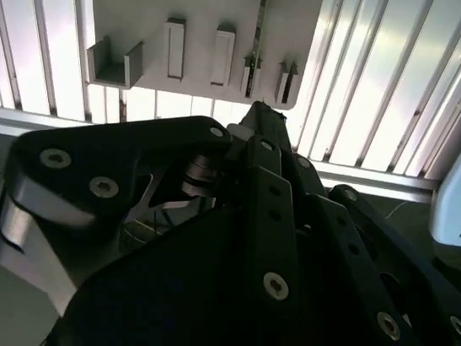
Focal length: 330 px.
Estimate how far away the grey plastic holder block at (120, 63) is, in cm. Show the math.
Real size: about 5.0 cm
Edge pixels: (87, 59), (142, 67)
Size in the image = sqrt((142 - 87)^2 + (67 - 59)^2) = 56 px
Distance = focal length * real size / size in the image = 330 * 5.0 / 56 = 29.5 cm
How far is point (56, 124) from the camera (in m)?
0.387
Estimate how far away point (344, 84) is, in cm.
34.7
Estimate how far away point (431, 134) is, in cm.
37.1
